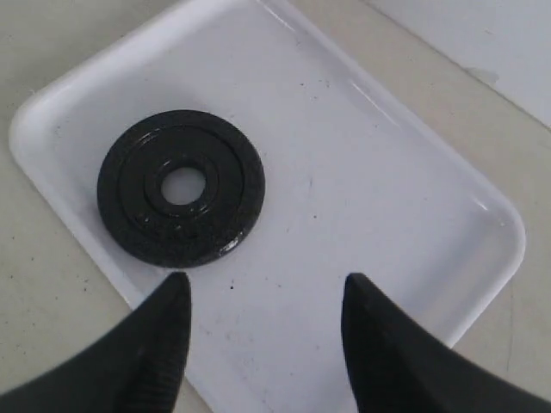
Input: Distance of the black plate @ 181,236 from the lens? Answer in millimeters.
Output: About 231 mm
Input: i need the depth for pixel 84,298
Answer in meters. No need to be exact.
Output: About 0.23 m
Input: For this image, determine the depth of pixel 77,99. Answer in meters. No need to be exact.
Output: About 0.27 m
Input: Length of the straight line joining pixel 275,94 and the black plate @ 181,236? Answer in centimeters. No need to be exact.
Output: About 12 cm
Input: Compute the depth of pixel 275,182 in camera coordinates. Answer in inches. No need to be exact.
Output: About 10 in
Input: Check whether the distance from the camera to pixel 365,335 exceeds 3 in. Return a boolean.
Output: True
